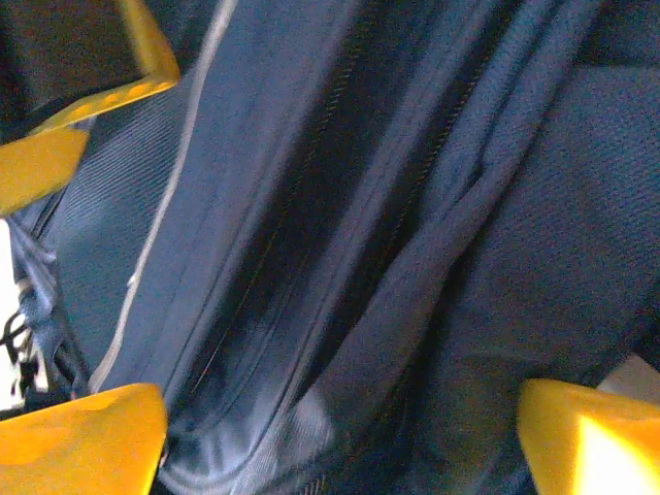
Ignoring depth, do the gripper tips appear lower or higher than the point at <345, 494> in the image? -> Higher
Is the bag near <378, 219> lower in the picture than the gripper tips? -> No
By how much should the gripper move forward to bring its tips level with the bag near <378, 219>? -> About 1.9 cm
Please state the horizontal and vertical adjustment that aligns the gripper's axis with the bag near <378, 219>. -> Right by 0.9 cm and up by 3.7 cm
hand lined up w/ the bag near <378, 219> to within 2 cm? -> No
